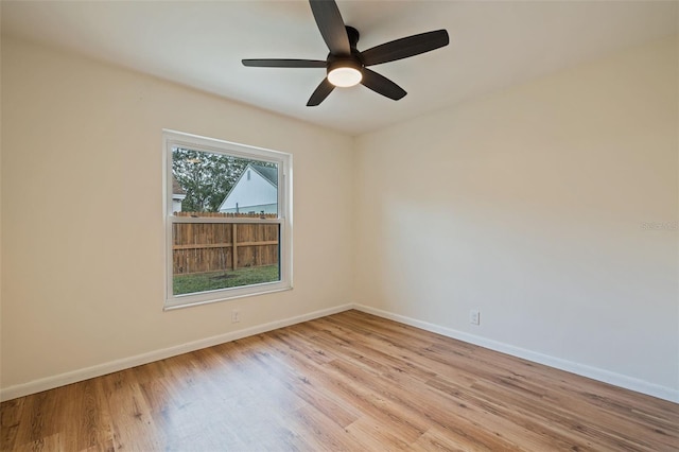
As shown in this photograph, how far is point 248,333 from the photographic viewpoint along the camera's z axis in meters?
3.26

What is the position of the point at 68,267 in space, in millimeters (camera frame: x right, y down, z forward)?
(-2027, 313, 2283)

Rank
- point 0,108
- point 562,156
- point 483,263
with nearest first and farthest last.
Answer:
point 0,108 < point 562,156 < point 483,263

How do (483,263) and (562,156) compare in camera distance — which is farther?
(483,263)

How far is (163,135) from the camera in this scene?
2.75 metres

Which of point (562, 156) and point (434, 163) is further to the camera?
point (434, 163)

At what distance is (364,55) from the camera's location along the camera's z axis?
73.5 inches

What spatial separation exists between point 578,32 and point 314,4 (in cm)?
184

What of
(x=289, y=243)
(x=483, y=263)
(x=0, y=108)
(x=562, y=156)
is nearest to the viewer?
(x=0, y=108)

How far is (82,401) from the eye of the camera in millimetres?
2055

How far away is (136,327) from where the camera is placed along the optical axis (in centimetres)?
258

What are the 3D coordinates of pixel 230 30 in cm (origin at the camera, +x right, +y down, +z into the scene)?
(-71, -128, 200)

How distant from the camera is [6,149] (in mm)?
2062

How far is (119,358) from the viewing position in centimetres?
249

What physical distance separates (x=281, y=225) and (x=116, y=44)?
7.06 ft

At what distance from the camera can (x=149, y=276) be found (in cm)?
264

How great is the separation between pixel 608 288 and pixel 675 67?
158 centimetres

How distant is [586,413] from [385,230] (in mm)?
2482

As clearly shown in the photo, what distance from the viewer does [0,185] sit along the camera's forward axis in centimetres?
204

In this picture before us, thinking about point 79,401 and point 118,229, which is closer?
point 79,401

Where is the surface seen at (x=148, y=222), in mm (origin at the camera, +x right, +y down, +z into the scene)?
(-1655, -32, 2639)

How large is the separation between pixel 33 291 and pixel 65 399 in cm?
78

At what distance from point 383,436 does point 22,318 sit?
2544 millimetres
